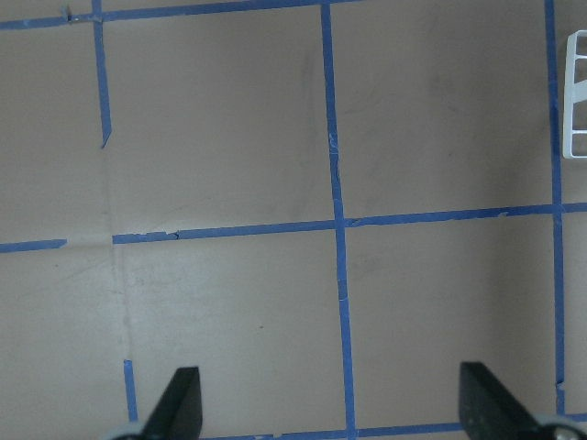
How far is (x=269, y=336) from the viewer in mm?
475

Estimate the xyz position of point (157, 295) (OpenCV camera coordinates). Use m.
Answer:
(-0.153, 0.084, 0.473)

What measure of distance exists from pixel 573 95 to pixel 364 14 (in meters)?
0.234

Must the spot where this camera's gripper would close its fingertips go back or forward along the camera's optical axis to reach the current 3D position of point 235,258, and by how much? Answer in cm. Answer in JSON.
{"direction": "forward", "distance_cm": 30.9}

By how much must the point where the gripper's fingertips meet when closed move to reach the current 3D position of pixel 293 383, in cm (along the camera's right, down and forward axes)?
(-1.4, 12.6, 31.8)

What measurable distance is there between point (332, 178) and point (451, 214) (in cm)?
13.5

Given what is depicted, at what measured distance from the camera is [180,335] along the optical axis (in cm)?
47.6

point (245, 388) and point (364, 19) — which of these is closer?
point (364, 19)

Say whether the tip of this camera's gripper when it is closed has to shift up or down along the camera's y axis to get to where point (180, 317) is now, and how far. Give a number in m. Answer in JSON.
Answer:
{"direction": "down", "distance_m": 0.051}

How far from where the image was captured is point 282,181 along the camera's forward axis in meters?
0.462

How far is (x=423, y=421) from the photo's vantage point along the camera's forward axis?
480 millimetres

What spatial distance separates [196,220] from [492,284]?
332 mm

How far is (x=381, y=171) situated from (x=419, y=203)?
0.179ft

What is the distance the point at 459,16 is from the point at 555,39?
4.12 inches

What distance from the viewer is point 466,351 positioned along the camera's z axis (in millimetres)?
474

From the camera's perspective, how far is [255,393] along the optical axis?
1.574 feet

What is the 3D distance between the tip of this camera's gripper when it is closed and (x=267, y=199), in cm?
31.7

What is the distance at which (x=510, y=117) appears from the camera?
1.492 feet

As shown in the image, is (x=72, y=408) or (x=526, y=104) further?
(x=72, y=408)

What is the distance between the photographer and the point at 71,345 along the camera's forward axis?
0.477 m

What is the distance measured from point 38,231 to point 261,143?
0.869 ft

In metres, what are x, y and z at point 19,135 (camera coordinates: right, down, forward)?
(-0.299, -0.092, 0.461)

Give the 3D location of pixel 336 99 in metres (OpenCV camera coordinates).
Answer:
(0.043, -0.129, 0.455)

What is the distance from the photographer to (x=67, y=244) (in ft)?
1.539
